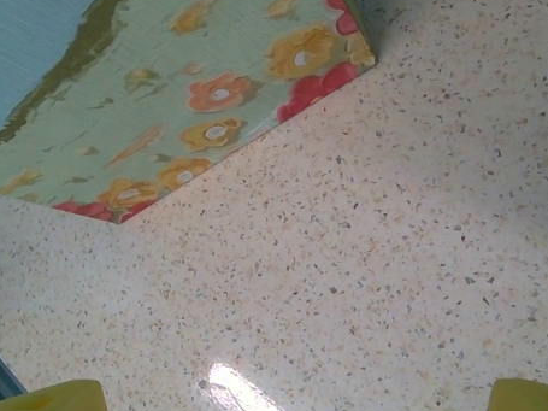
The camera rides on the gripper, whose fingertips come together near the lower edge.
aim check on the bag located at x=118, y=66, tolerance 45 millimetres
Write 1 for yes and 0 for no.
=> 0
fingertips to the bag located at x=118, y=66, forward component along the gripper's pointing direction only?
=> The bag located at x=118, y=66: 14.6 centimetres.
